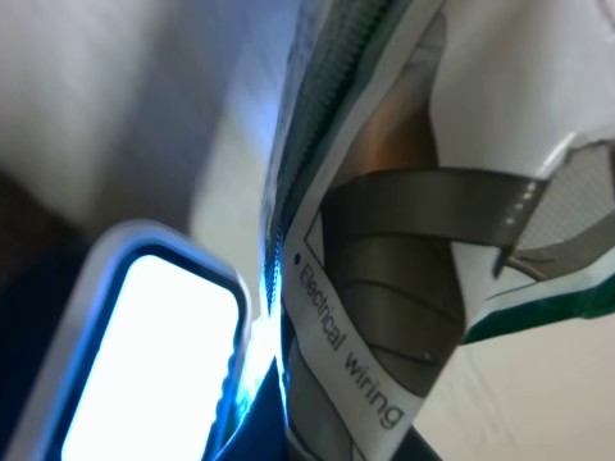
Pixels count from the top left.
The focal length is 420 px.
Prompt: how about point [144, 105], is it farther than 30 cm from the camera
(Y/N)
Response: N.

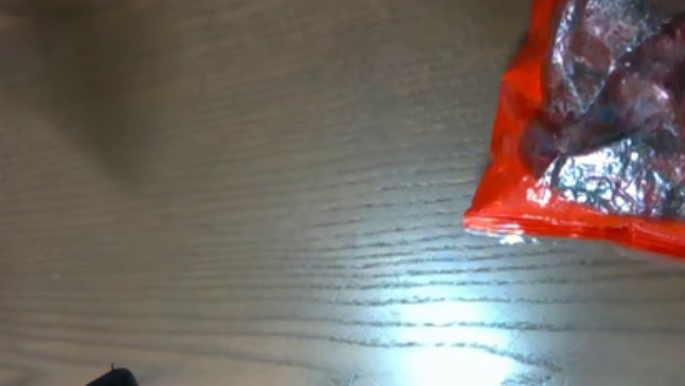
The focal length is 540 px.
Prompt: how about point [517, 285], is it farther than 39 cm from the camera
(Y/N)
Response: N.

